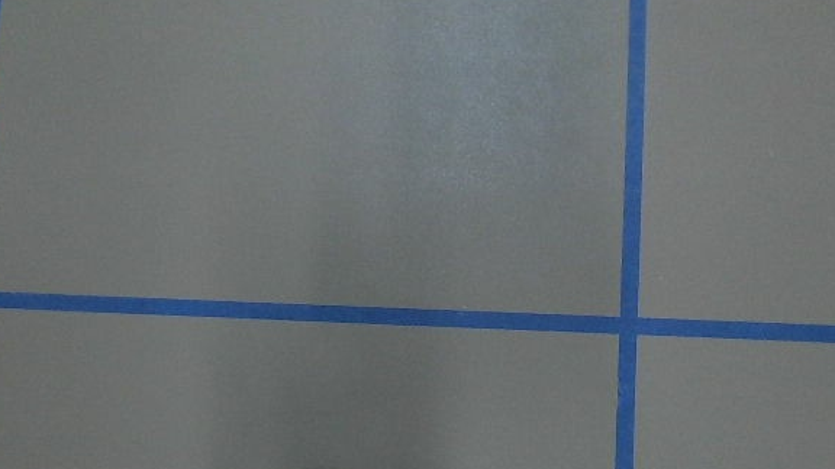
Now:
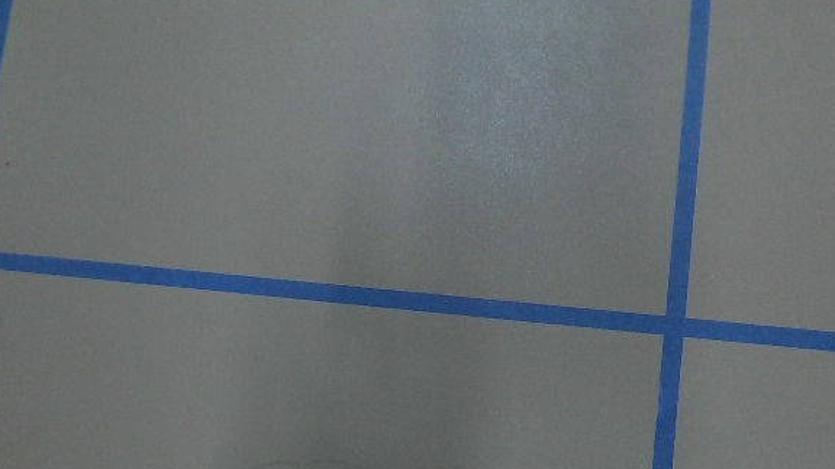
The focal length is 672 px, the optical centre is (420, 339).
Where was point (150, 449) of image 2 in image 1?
[149, 467]
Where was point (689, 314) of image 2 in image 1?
[641, 314]
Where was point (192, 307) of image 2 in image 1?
[181, 332]
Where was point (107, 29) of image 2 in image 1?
[87, 75]
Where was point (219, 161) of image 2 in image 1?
[200, 194]
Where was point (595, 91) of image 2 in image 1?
[544, 114]
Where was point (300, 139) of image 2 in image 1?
[275, 170]
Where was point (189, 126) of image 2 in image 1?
[169, 163]
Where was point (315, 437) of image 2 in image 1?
[304, 447]
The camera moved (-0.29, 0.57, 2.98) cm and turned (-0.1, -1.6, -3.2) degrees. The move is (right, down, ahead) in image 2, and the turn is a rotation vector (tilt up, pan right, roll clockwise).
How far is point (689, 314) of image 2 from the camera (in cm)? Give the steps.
Same point in image 1: (641, 314)
Lens distortion: small
Without the rotation = (641, 314) rotated by (0.1, 1.6, 3.2) degrees = (663, 326)
Shift in x = 663 − 689 = -26 px
Pixels from centre = 663 − 420 = 243 px
Depth = (focal length × move right − pixels from centre × move ahead) / shift = (672 × (-0.29) − 243 × 2.98) / (-26) = (-194.88 − 724.14) / (-26) = -919.02 / (-26) = 35.3 cm
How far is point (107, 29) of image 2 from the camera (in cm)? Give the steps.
Same point in image 1: (87, 75)
Lens distortion: small
Without the rotation = (87, 75) rotated by (0.1, 1.6, 3.2) degrees = (125, 60)
Shift in y = 60 − 29 = 31 px
Pixels from centre = 60 − 339 = -279 px
Depth = (focal length × move down − pixels from centre × move ahead) / shift = (672 × 0.57 − (-279) × 2.98) / 31 = (383.04 − (-831.42)) / 31 = 1214.46 / 31 = 39.2 cm
